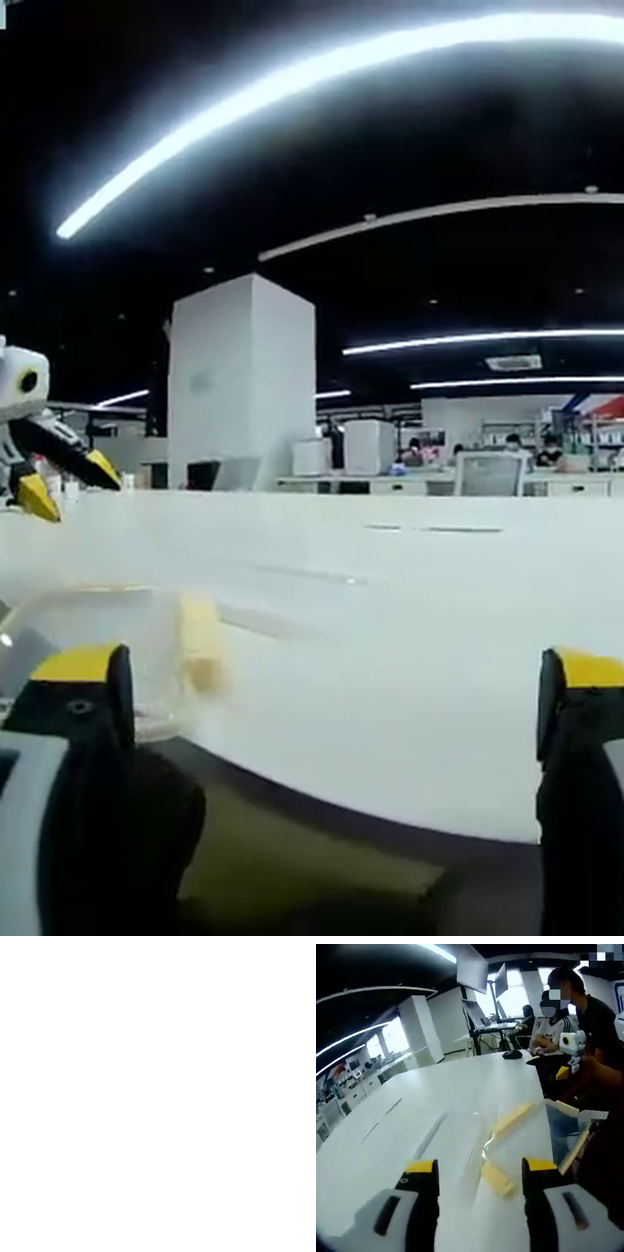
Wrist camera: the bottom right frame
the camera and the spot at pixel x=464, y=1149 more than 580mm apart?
no

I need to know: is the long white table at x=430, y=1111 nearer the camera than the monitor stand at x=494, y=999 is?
yes

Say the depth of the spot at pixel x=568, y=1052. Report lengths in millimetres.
Somewhere near 301mm.

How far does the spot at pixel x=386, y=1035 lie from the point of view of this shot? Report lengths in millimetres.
Estimated at 4779mm.

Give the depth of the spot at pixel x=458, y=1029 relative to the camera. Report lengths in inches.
Estimated at 174.9in.

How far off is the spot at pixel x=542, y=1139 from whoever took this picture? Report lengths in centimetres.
20.8cm.

